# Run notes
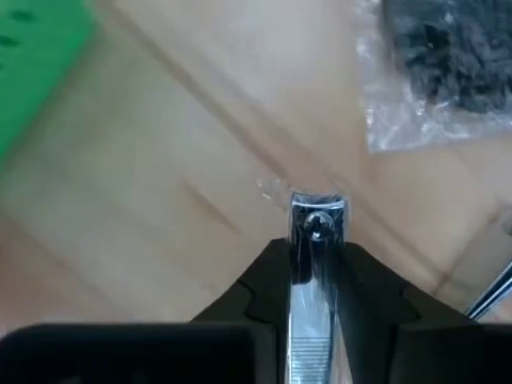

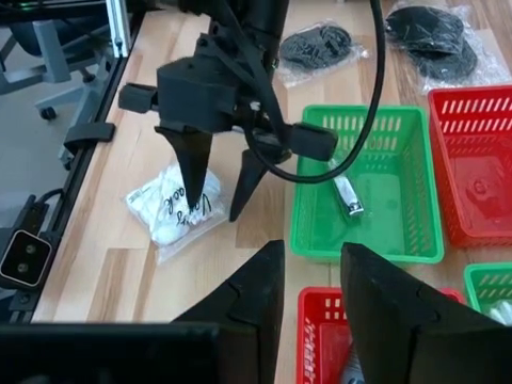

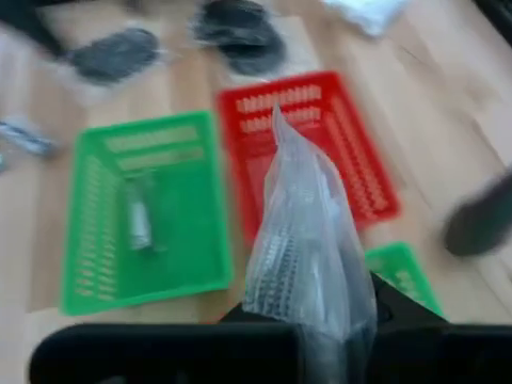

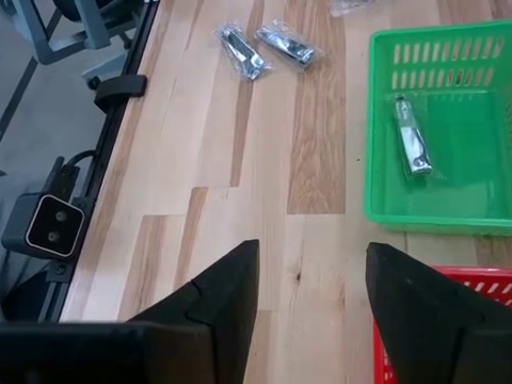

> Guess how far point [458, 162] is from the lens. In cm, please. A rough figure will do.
25
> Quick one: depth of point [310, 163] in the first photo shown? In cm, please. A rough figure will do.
12
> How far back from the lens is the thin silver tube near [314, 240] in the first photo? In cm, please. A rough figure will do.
11
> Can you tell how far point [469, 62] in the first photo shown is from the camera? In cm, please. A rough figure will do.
11
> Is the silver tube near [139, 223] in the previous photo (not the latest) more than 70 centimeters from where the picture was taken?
Nope
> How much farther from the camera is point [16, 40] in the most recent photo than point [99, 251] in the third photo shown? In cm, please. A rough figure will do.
187
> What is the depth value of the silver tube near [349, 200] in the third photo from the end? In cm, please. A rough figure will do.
32
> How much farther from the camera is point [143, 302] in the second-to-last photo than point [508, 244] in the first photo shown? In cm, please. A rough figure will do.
11
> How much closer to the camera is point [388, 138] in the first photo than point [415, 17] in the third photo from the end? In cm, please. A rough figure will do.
32
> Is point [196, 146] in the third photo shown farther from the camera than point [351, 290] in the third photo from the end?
Yep
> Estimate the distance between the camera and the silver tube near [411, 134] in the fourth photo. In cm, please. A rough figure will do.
26
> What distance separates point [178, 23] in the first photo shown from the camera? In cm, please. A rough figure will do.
12
